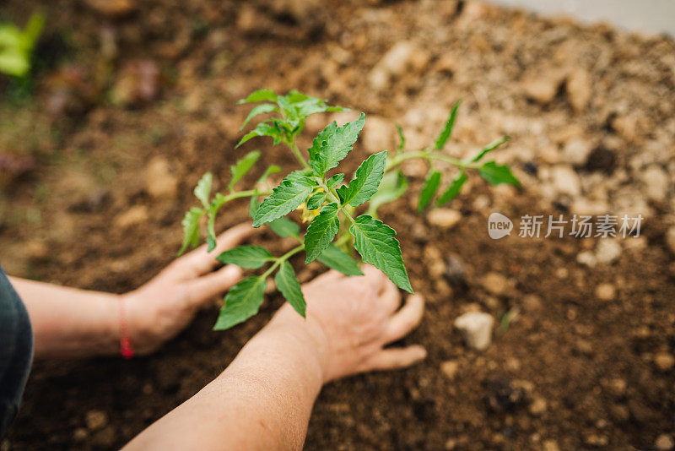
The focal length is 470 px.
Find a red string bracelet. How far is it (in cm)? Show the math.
Location: (124, 333)
Edge pixels: (121, 296), (126, 358)
Span in pixels = √((126 - 121)² + (358 - 296)²) = 62 px
Actual span ≈ 6.5 cm
Distance = focal length × actual span / span in pixels = 470 × 6.5 / 62 = 49.3 cm
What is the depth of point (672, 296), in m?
0.498
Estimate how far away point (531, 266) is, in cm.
53.5
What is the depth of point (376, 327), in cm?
46.8
